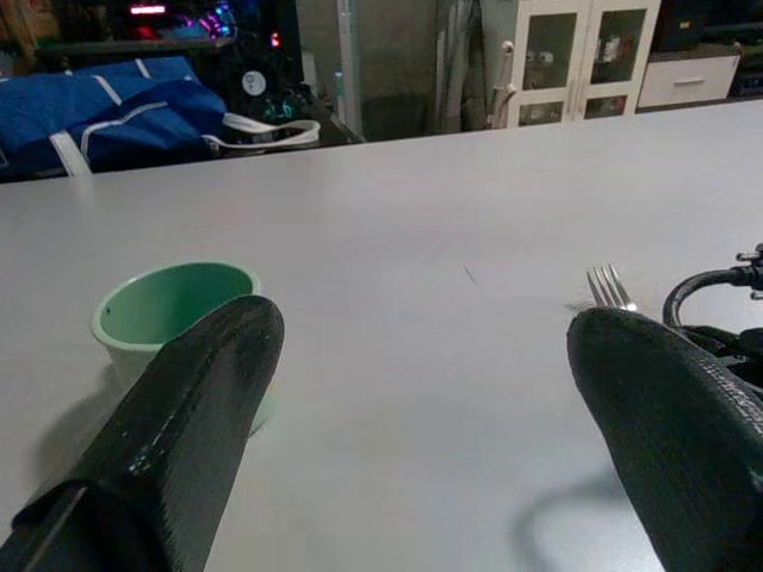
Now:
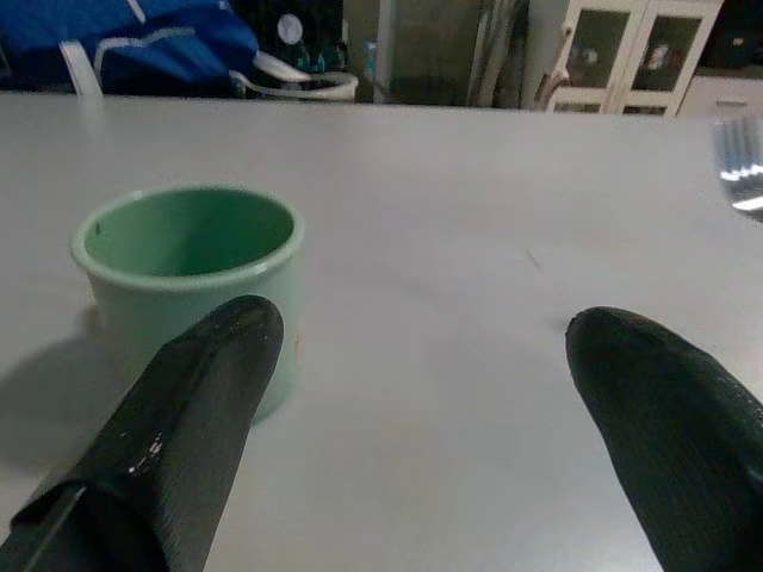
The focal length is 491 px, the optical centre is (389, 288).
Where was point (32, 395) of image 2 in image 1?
[70, 443]
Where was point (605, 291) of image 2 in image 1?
[530, 295]
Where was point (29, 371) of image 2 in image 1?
[64, 425]
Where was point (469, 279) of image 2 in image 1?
[415, 301]
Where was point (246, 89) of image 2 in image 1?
[219, 147]
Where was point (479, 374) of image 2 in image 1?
[419, 380]
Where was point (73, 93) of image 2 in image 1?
[65, 176]
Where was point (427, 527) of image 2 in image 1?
[374, 501]
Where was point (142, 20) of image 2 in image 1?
[118, 103]
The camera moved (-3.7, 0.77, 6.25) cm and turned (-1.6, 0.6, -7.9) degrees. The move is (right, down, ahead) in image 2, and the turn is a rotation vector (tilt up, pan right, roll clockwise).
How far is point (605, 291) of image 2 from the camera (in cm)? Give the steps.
In image 1: (530, 295)
Lens distortion: small
Corrected for the turn = (530, 295) rotated by (1.6, -0.6, 7.9) degrees = (523, 300)
Disparity in x = 523 − 605 = -82 px
Pixels from centre = 523 − 389 = 134 px
Depth = (focal length × move right − pixels from centre × move ahead) ÷ disparity = (491 × (-3.7) − 134 × 6.25) ÷ (-82) = (-1816.7 − 837.5) ÷ (-82) = -2654.2 ÷ (-82) = 32.4 cm
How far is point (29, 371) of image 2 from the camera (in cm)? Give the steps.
In image 1: (64, 425)
Lens distortion: small
Corrected for the turn = (64, 425) rotated by (1.6, -0.6, 7.9) degrees = (44, 365)
Disparity in x = 44 − 29 = 15 px
Pixels from centre = 44 − 389 = -345 px
Depth = (focal length × move right − pixels from centre × move ahead) ÷ disparity = (491 × (-3.7) − (-345) × 6.25) ÷ 15 = (-1816.7 − (-2156.25)) ÷ 15 = 339.55 ÷ 15 = 22.6 cm
